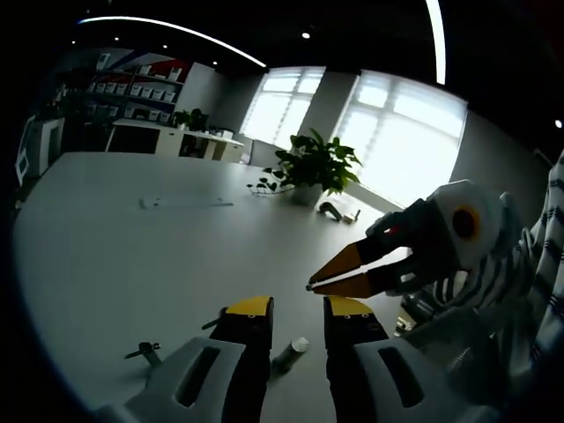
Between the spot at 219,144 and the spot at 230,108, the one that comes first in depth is the spot at 219,144.
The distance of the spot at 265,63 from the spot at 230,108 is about 1.5 meters.
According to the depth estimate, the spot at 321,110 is 2.6 meters from the camera.
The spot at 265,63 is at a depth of 3.2 meters.
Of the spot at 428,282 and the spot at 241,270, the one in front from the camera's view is the spot at 428,282.
